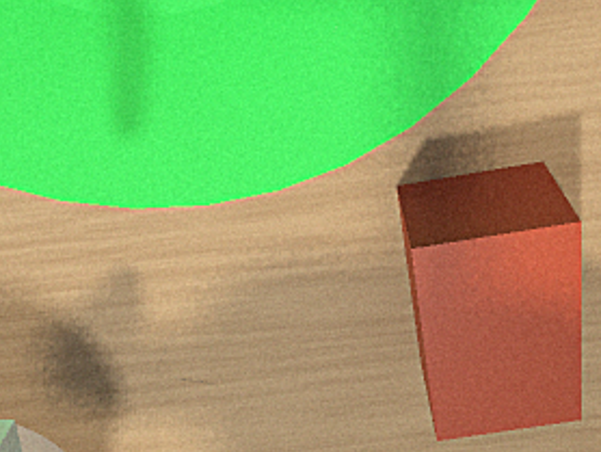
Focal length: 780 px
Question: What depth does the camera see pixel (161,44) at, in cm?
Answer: 17.9 cm

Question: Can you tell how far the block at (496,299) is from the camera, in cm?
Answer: 18.2 cm

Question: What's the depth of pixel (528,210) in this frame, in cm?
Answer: 18.0 cm

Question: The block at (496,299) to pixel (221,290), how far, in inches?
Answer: 3.1 in

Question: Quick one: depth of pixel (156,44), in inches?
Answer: 7.0 in

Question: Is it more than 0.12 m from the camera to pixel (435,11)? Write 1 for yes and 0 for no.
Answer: 1

